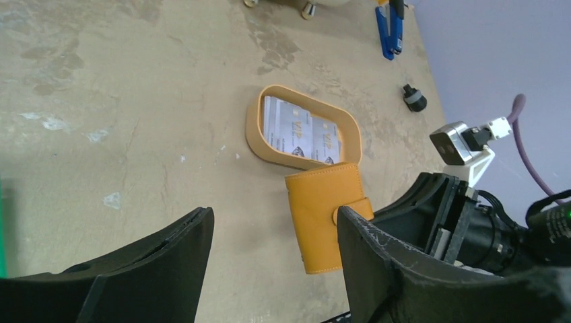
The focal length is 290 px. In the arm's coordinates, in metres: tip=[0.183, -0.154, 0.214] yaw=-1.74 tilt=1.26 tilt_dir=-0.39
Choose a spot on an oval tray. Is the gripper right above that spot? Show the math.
Oval tray: at (254, 124)
Where the gripper would land: (172, 245)
Error right in the picture ≈ 0.073 m
Error up in the picture ≈ 0.151 m
Picture right, in the arm's axes = (cos(yaw), sin(yaw)) = (cos(-1.74), sin(-1.74)) = (-0.168, -0.986)
Picture up, in the arm's axes = (-sin(yaw), cos(yaw)) = (0.986, -0.168)
Move = error right * picture right + error up * picture up = 0.073 * (-0.168, -0.986) + 0.151 * (0.986, -0.168) = (0.137, -0.097) m
New position = tip + move = (0.183, -0.154) + (0.137, -0.097) = (0.320, -0.251) m
Length of the move = sqrt(0.137^2 + (-0.097)^2) = 0.168 m
Lined up (within 0.02 m)? 0.168 >= 0.02, so no
